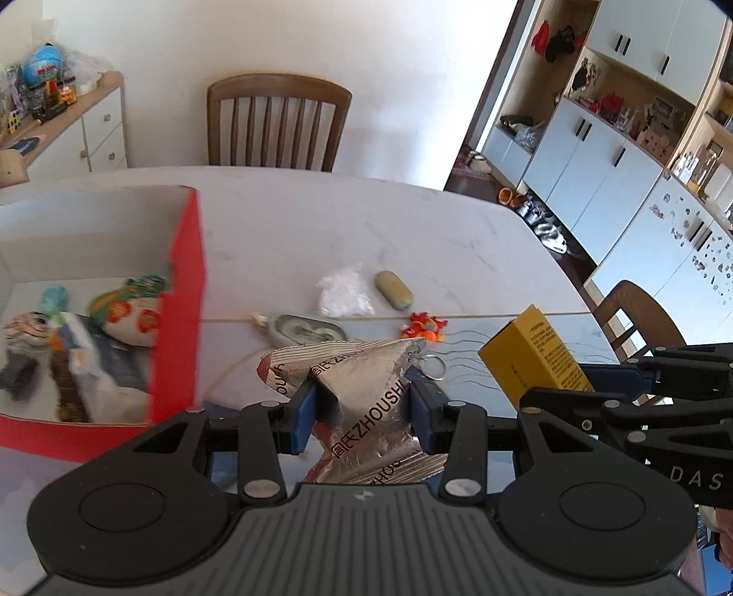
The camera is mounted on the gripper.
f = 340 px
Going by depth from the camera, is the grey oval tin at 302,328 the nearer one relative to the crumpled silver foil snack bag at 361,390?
nope
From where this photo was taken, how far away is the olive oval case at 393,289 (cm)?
roughly 37.0 centimeters
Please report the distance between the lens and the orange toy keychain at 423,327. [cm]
roughly 34.9 centimeters
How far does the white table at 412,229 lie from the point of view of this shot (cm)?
roughly 48.4 centimeters
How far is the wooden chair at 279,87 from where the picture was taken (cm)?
roughly 87.4 centimeters
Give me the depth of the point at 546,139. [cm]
roughly 208.2 centimeters
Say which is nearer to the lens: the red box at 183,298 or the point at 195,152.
the red box at 183,298
